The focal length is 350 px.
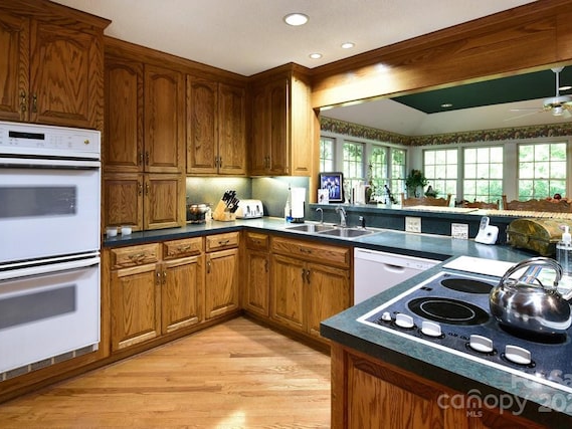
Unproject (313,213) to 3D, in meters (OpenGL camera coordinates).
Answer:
(0.27, 0.01, -3.48)

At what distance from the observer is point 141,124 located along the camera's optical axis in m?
2.93

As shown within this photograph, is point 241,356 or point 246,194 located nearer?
point 241,356

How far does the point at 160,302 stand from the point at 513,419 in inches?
100

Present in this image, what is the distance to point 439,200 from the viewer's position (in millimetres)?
4358

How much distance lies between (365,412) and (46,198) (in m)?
2.14

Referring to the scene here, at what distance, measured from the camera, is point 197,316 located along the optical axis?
9.96ft

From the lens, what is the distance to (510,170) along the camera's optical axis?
7.47 meters

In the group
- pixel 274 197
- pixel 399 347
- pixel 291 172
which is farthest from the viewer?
pixel 274 197

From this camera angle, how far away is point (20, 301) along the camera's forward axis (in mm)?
2091

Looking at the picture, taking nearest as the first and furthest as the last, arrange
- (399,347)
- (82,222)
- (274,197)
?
1. (399,347)
2. (82,222)
3. (274,197)

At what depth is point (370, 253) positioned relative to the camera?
2.35m

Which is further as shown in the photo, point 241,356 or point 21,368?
point 241,356

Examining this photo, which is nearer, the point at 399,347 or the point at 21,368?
the point at 399,347

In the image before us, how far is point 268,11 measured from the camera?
2241 mm

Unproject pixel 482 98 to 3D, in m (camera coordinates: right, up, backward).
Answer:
(3.47, 2.05, -6.16)

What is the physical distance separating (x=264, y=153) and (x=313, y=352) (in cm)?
195

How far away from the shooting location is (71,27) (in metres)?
2.27

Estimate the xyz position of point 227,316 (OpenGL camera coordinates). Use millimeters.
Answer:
(-546, -962, -3319)

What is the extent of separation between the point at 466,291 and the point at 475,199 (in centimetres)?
754

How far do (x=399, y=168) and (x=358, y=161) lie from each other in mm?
2173

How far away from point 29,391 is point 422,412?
8.06 ft

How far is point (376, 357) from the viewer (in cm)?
89
